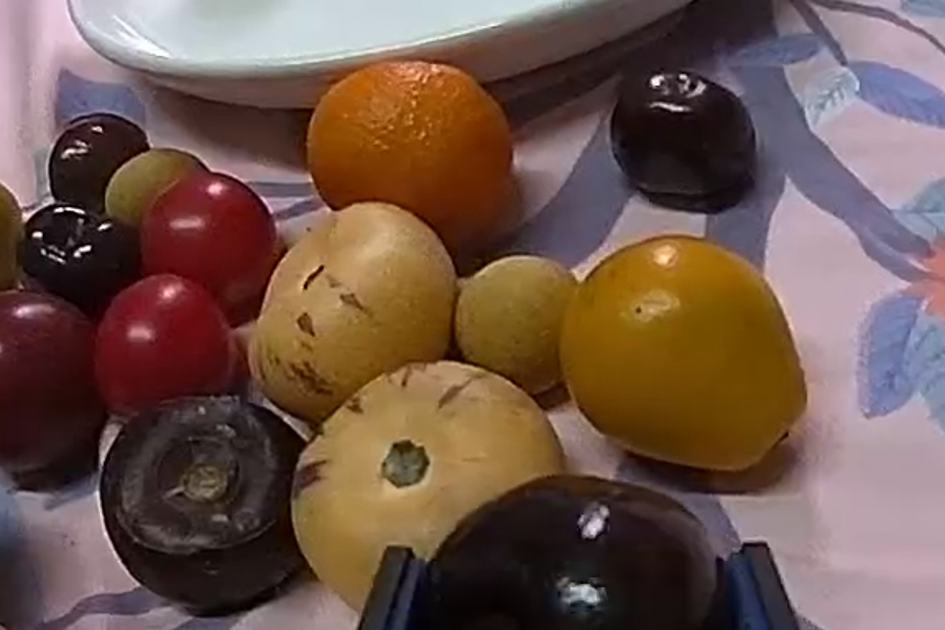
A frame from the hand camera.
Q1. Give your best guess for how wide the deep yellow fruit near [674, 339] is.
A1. 4.1 cm

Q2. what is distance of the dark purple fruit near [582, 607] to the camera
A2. 9.8 cm

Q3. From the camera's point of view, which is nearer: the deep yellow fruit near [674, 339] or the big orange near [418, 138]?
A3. The deep yellow fruit

